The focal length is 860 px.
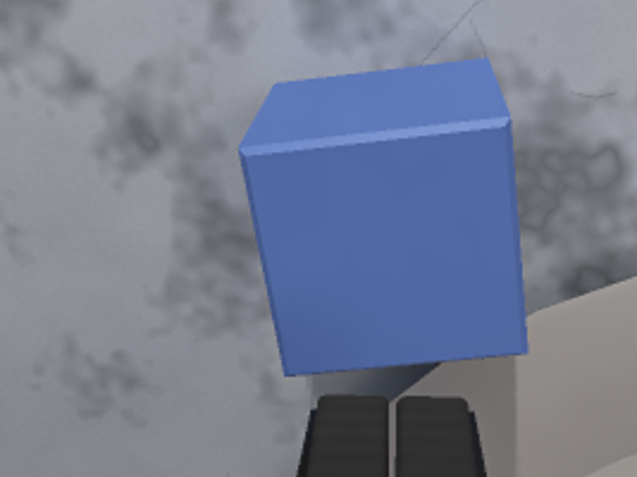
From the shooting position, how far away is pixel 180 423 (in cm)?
21.8

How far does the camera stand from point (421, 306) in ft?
0.48

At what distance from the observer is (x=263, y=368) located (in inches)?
8.22

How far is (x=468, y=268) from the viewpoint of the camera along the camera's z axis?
0.14 m

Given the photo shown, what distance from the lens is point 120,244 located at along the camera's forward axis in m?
0.20
